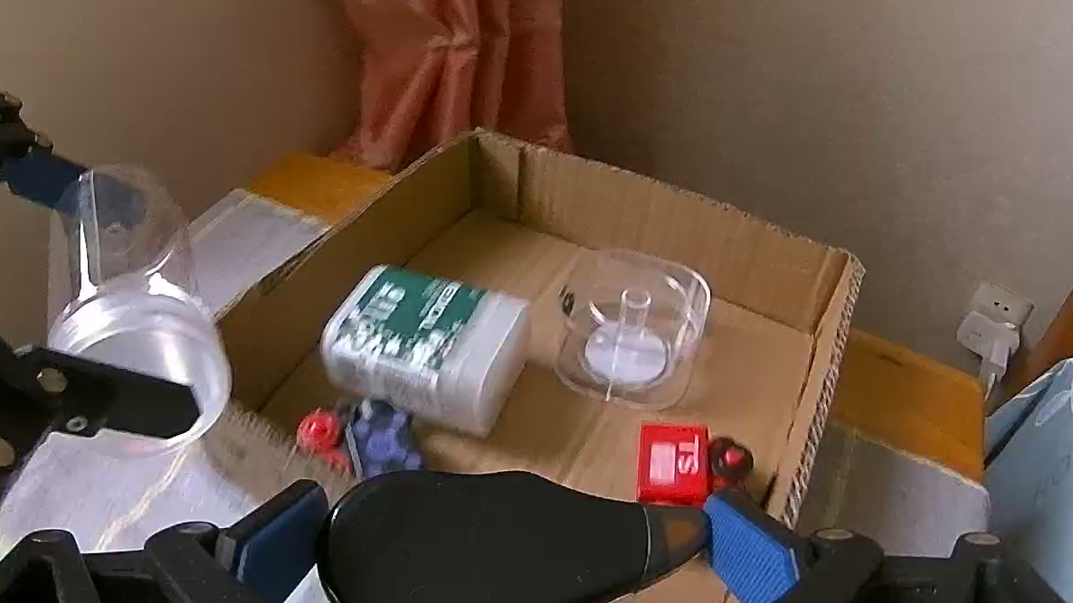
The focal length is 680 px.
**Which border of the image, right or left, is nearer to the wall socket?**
right

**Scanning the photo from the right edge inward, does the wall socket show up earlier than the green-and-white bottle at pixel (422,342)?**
yes

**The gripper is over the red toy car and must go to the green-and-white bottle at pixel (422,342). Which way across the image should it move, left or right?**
left

